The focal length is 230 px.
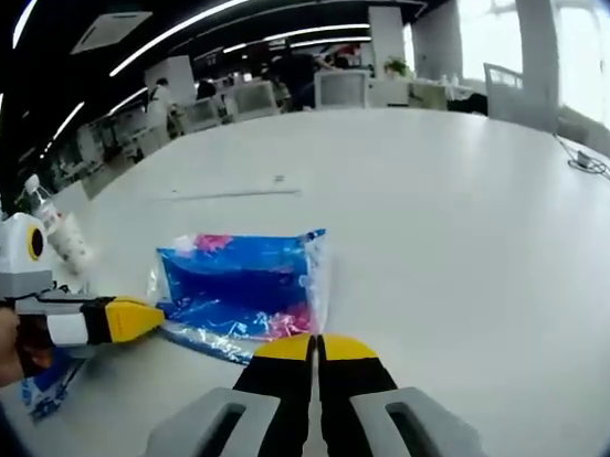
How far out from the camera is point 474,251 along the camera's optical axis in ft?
0.538

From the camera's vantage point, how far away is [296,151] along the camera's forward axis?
1.340ft

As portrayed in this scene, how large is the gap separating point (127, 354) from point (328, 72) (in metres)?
1.919

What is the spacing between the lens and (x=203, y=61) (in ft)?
8.205

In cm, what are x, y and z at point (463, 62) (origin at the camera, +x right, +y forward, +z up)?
(248.9, 233.2, 265.9)

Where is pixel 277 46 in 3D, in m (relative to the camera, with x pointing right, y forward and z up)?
(-0.372, 2.371, 2.389)

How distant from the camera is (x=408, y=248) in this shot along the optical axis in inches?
7.19

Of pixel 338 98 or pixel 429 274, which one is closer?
pixel 429 274

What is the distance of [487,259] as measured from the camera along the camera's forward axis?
153mm

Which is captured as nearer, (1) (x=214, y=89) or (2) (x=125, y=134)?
(1) (x=214, y=89)

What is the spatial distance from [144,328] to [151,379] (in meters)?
0.039

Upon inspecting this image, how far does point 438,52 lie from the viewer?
9.668ft

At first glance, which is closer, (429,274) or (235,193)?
(429,274)

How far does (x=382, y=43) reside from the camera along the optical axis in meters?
3.682

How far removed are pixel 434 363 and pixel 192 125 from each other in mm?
3289

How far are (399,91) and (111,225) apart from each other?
4125 millimetres

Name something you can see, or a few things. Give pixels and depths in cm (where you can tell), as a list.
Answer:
- cup (70,244)
- table (439,250): 17.4 cm
- bottle (38,199)
- packet (233,283): 15.3 cm

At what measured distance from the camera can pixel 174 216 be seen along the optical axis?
0.294 metres
